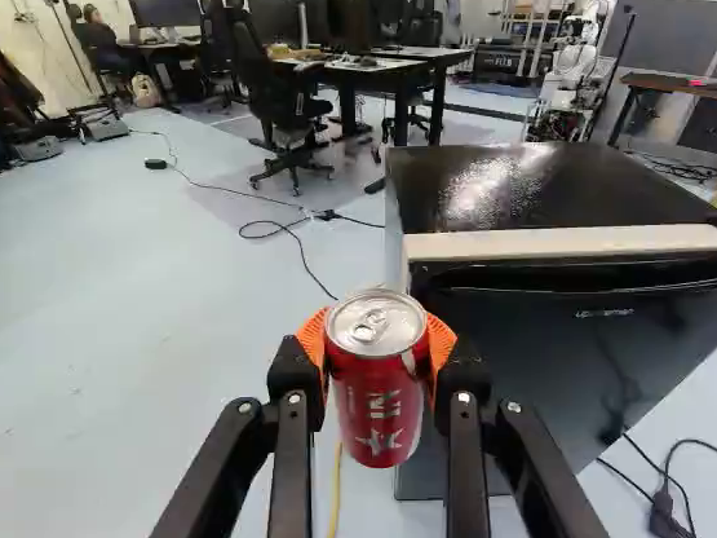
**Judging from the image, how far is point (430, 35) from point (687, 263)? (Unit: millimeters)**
around 2978 millimeters

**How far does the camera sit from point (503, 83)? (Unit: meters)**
around 4.927 meters

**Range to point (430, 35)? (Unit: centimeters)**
around 257.6 centimeters

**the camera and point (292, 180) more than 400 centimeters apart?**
no

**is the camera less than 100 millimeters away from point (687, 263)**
no

